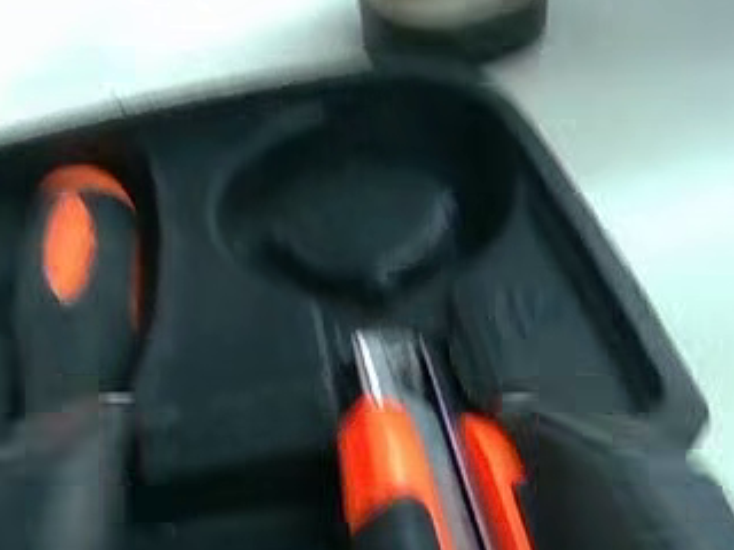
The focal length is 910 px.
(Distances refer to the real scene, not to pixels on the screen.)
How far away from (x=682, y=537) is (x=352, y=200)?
0.129 m

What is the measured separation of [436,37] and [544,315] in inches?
4.48

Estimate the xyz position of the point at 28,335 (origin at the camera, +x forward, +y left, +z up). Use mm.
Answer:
(167, 64, -11)

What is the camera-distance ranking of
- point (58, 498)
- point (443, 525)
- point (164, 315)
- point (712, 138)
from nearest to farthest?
point (58, 498), point (443, 525), point (164, 315), point (712, 138)

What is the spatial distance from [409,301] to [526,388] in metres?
0.033

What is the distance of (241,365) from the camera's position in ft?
0.520

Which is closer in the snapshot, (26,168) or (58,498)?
(58,498)

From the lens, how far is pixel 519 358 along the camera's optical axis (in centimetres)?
15.4

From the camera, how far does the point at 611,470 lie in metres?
0.089

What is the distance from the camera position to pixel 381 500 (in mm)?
129

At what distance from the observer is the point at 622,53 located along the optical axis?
0.253 meters

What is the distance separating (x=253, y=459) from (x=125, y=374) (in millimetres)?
30

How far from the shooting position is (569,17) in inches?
10.54

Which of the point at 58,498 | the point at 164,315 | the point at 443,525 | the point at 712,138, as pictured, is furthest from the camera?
the point at 712,138

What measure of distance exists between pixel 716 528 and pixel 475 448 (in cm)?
6.6

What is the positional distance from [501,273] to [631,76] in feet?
0.329

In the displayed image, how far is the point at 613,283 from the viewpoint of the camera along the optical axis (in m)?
0.155

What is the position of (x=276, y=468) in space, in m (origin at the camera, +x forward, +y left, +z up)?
(0.149, 0.015, -0.032)

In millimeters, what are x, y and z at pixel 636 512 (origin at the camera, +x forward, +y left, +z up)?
(79, -23, -20)

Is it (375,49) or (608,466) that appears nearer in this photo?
(608,466)

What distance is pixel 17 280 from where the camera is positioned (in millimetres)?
187

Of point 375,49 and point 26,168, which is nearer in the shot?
point 26,168

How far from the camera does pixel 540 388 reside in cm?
14.8
